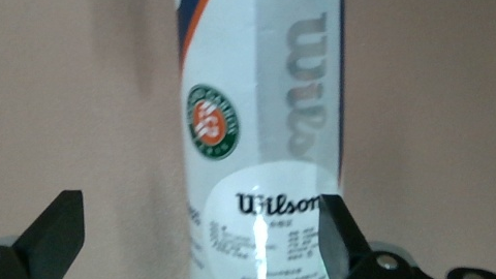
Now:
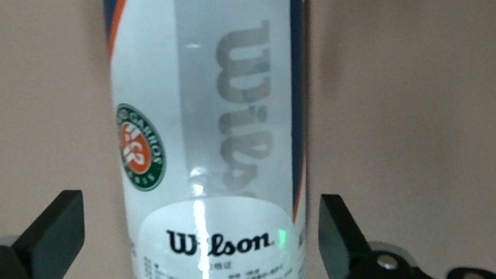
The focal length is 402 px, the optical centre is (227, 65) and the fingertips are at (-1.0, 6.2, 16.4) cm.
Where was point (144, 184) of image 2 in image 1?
[216, 154]
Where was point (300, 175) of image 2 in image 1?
[343, 145]
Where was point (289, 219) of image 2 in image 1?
[336, 184]
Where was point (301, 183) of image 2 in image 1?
[344, 153]
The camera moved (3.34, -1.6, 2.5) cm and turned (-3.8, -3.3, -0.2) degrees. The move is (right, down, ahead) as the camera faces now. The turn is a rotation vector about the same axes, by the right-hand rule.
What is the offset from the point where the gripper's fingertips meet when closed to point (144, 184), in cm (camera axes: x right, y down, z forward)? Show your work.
In image 1: (216, 154)
Lens distortion: small
With the camera's turn undone = (216, 154) rotated by (3.8, 3.3, 0.2) degrees = (239, 126)
Disparity in x = 239 - 144 = 95 px
Pixels from centre = 239 - 227 = 12 px
Depth = (focal length · move right - pixels from centre · move ahead) / disparity = (402 · 3.34 - 12 · 2.5) / 95 = (1342.68 - 30) / 95 = 1312.68 / 95 = 13.8 cm
Right of the camera = (x - centre x) · depth / focal length = (144 - 227) · 13.8 / 402 = -2.8 cm
Down from the camera = (y - centre y) · depth / focal length = (184 - 65) · 13.8 / 402 = 4.1 cm
Offset = (right, down, depth) - fingertips = (-2.8, 4.1, 13.8) - (-1.0, 6.2, 16.4) = (-1.8, -2.1, -2.6) cm
Between the fingers? no
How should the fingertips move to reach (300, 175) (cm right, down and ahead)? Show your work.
In image 1: (343, 145)
Lens distortion: small
With the camera's turn undone = (343, 145) rotated by (3.8, 3.3, 0.2) degrees = (367, 119)
Disparity in x = 367 - 300 = 67 px
Pixels from centre = 367 - 227 = 140 px
Depth = (focal length · move right - pixels from centre · move ahead) / disparity = (402 · 3.34 - 140 · 2.5) / 67 = (1342.68 - 350) / 67 = 992.68 / 67 = 14.8 cm
Right of the camera = (x - centre x) · depth / focal length = (300 - 227) · 14.8 / 402 = 2.7 cm
Down from the camera = (y - centre y) · depth / focal length = (175 - 65) · 14.8 / 402 = 4.0 cm
Offset = (right, down, depth) - fingertips = (2.7, 4.0, 14.8) - (-1.0, 6.2, 16.4) = (3.7, -2.2, -1.6) cm
Between the fingers? no
